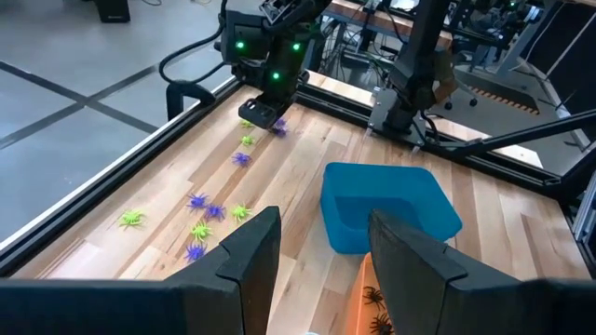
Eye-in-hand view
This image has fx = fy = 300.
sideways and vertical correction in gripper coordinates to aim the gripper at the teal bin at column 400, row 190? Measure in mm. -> right: 161, down: 153
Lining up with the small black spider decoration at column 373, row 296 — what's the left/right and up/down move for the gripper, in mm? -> right: 85, down: 233
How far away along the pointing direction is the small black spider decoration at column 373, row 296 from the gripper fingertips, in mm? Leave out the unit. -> 216
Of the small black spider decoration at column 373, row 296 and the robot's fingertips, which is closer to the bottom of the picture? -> the small black spider decoration at column 373, row 296
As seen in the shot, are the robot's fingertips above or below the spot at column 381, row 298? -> above
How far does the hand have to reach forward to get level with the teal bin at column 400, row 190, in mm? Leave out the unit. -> 377
